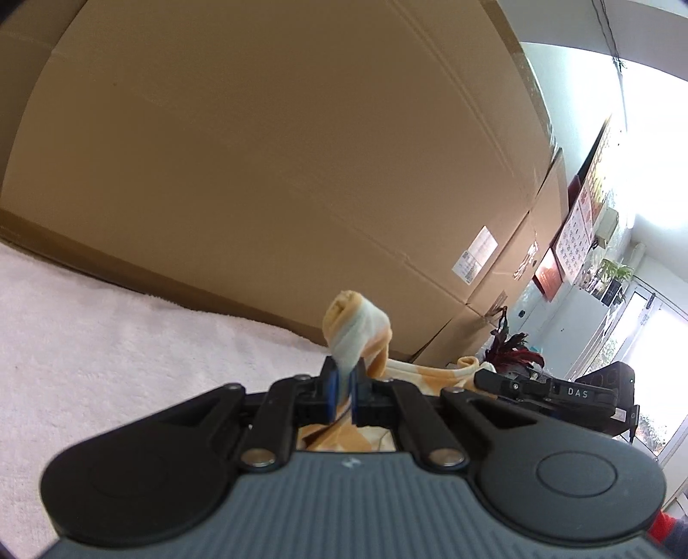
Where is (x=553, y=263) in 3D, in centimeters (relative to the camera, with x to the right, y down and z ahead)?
(59.9, -6.9, 83.4)

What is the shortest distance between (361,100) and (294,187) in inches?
4.16

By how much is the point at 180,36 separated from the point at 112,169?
117mm

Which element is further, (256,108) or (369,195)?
(369,195)

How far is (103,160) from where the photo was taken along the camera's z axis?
180 millimetres

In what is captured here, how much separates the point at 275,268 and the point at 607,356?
2368 mm

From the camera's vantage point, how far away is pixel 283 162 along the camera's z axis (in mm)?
267

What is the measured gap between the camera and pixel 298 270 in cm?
34.7

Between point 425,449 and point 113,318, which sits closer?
point 425,449

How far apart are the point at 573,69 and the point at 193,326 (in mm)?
1352

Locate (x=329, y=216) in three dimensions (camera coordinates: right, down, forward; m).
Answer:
(-0.026, -0.072, 0.324)

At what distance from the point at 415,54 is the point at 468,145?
0.468 feet

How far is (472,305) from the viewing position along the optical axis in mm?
592

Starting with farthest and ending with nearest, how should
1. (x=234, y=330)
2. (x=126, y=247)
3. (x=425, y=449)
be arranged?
(x=234, y=330) → (x=126, y=247) → (x=425, y=449)

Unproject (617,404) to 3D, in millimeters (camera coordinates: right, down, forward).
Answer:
(239, 108, 202)

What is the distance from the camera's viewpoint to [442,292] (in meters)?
0.506

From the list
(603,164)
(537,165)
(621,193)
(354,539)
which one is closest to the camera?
(354,539)

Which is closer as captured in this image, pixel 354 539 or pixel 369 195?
pixel 354 539

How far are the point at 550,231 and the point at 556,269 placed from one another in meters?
0.264

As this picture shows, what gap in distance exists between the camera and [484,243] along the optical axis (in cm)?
49.4

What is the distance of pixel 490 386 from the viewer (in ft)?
0.782

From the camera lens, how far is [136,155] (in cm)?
19.5

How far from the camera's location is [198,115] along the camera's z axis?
0.671ft
